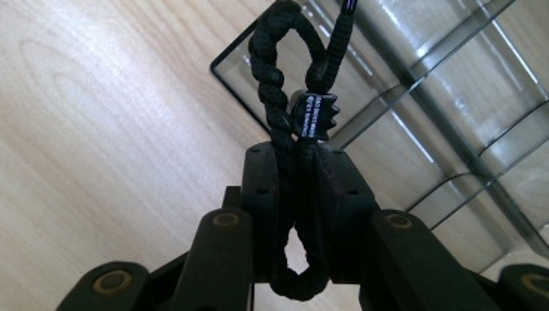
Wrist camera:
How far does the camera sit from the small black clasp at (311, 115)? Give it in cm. 8.8
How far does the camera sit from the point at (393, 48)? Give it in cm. 16.0
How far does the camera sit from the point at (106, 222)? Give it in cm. 17.7
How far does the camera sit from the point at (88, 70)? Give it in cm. 16.0
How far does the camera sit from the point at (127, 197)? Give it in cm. 17.4
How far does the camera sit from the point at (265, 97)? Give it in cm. 8.4
